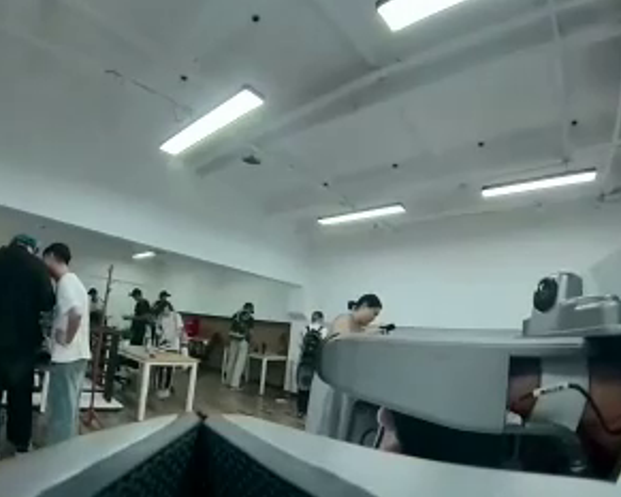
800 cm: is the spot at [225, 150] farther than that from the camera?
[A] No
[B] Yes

A

